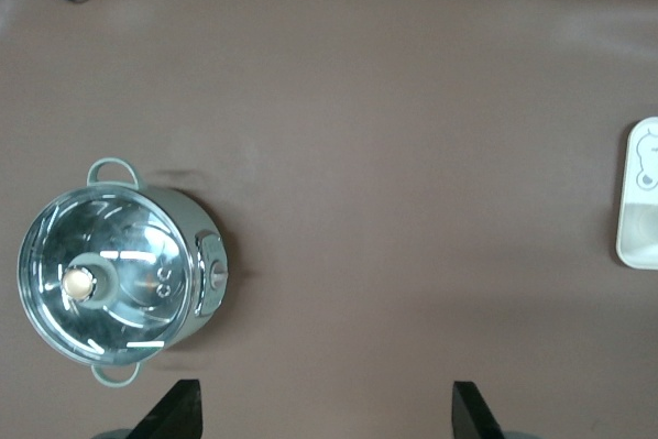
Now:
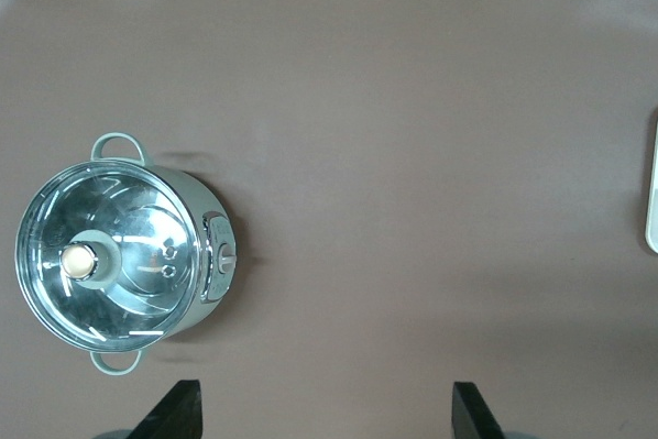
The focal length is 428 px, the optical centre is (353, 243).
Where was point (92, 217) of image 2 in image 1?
[89, 237]
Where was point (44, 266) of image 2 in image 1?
[45, 288]
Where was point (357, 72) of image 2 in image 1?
[341, 92]
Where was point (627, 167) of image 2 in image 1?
[599, 183]
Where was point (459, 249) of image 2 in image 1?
[440, 261]
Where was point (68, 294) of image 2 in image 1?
[69, 311]
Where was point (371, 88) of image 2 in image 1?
[355, 108]
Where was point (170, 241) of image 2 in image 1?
[164, 257]
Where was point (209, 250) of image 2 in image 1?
[201, 266]
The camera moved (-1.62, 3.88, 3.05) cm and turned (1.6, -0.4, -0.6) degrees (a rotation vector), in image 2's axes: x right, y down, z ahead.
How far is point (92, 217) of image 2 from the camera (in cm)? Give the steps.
Same point in image 1: (89, 237)
Lens distortion: small
Without the rotation = (89, 237) rotated by (-1.6, 0.4, 0.6) degrees = (93, 246)
Disparity in y = 246 - 217 = 29 px
Pixels from centre = 246 - 243 = 3 px
Depth = (focal length * move down - pixels from centre * move ahead) / disparity = (428 * 3.88 - 3 * 3.05) / 29 = (1660.64 - 9.15) / 29 = 1651.49 / 29 = 56.9 cm
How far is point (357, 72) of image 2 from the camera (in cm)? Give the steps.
Same point in image 1: (341, 92)
Lens distortion: small
Without the rotation = (341, 92) rotated by (-1.6, 0.4, 0.6) degrees = (346, 105)
Disparity in y = 105 - 72 = 33 px
Pixels from centre = 105 - 243 = -138 px
Depth = (focal length * move down - pixels from centre * move ahead) / disparity = (428 * 3.88 - (-138) * 3.05) / 33 = (1660.64 - (-420.9)) / 33 = 2081.54 / 33 = 63.1 cm
